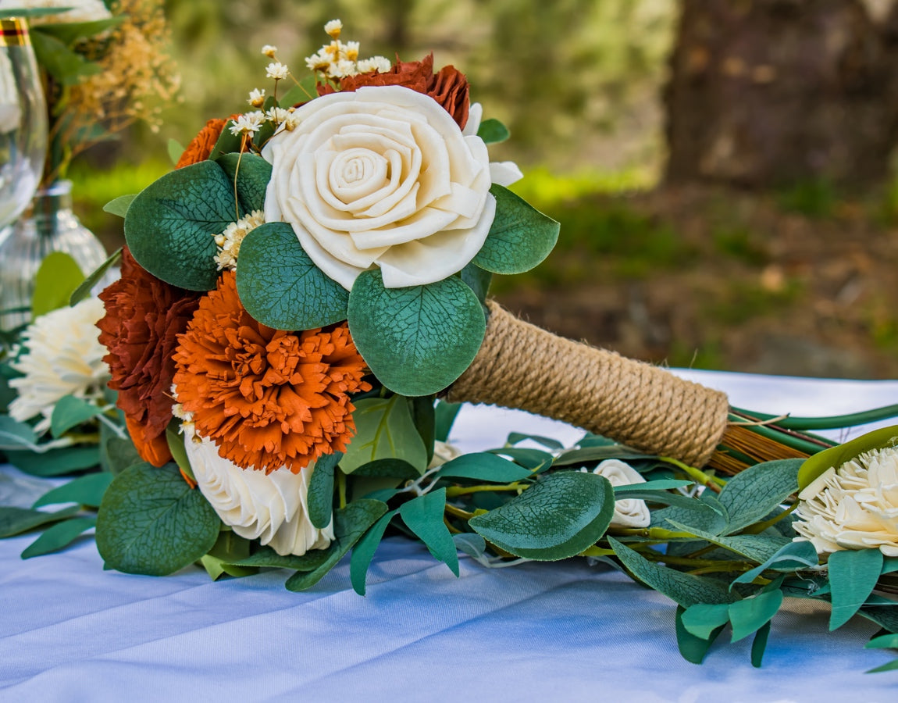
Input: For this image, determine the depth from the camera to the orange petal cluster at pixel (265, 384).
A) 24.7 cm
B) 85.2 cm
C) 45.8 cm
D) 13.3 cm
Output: C
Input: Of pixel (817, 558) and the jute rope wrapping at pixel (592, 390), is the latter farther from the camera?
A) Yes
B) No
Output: A
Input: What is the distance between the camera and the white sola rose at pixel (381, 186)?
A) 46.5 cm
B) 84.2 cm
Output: A
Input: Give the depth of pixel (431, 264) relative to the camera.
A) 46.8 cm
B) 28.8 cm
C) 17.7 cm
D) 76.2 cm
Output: A
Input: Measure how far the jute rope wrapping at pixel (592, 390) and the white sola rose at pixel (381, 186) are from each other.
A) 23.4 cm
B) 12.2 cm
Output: B
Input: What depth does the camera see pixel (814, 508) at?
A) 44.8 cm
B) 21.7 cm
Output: A
